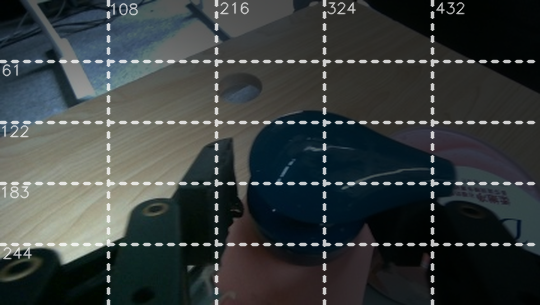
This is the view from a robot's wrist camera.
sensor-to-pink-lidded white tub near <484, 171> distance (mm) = 154
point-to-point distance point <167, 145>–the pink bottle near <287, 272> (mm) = 194
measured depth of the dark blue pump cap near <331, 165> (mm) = 76
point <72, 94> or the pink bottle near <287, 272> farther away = point <72, 94>
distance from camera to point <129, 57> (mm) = 1298
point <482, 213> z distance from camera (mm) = 68
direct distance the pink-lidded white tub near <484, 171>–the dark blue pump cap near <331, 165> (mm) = 130
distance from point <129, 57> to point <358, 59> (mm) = 1279
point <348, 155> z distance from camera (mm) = 77
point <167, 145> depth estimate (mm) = 257
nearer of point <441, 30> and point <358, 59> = point <358, 59>
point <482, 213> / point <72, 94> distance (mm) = 1441
